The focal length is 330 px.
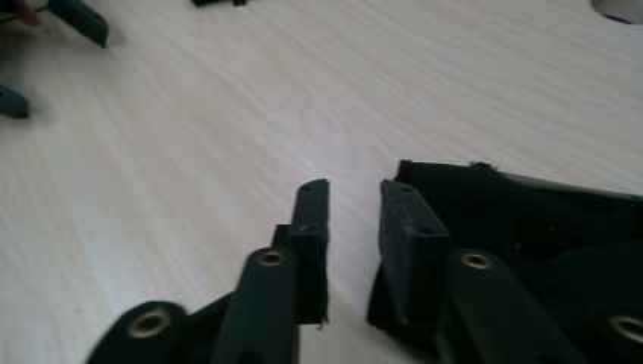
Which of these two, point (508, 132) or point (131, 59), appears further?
point (131, 59)

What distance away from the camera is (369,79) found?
22.8cm

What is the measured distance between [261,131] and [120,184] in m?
0.09

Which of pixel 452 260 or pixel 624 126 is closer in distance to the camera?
pixel 452 260

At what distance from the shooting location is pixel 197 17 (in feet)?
0.92

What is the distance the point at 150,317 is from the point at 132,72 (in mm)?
236

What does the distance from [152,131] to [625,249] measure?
24.8cm

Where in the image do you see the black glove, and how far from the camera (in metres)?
(533, 220), 0.142 metres

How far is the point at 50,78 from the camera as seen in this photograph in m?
0.24

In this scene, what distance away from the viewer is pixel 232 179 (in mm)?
183

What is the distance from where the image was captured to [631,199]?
5.89 inches

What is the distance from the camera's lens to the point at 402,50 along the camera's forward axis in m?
0.24

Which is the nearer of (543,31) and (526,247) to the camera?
(526,247)

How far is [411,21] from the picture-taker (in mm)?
266

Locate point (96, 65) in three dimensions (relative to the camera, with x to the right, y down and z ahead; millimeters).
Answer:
(-170, -88, 247)

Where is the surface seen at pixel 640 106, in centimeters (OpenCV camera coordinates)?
(19.9, -4.7, 20.4)

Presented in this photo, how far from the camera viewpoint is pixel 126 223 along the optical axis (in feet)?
0.56

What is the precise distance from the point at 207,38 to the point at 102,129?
0.11 meters
